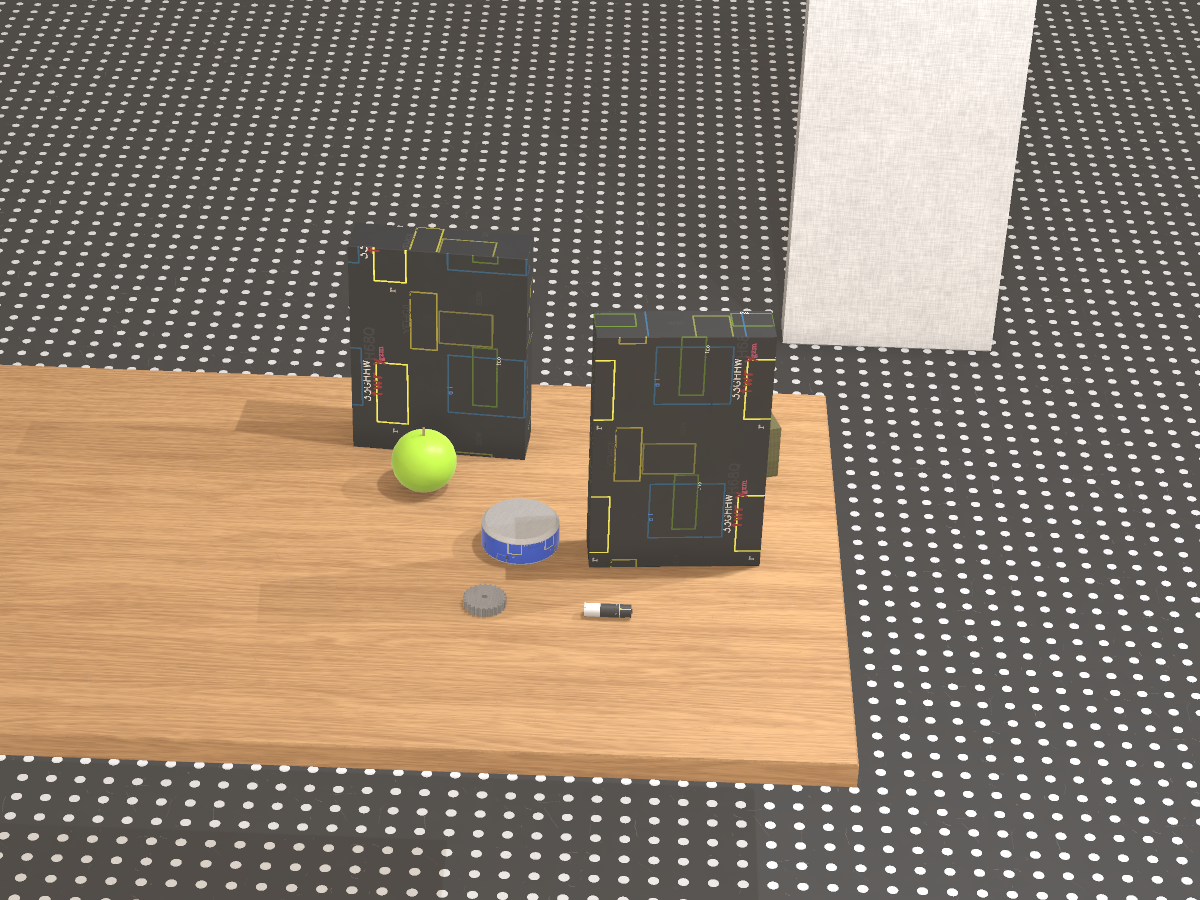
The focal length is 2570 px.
1. At what distance from the camera does the spot at (666,544) appear in feet? Format: JSON
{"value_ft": 9.1}
2. At what distance from the camera does the spot at (545,310) appear in feet? Format: JSON
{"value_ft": 15.4}
3. Find which of the can at pixel (520,531) and the spot at (338,327) lies farther from the camera. Format: JSON
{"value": "spot at (338,327)"}
4. Say the depth of the box at pixel (679,437). In feet, please. Format: JSON
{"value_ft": 8.8}
5. Is the spot at (559,165) or the battery at pixel (608,610) the nearer one? Format: JSON
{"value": "battery at pixel (608,610)"}
6. Please report the distance between the lens and the gear at pixel (484,600). In feet, please. Format: JSON
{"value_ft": 8.9}
7. What is the depth value of the spot at (755,500) in feet? Format: JSON
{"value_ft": 9.0}
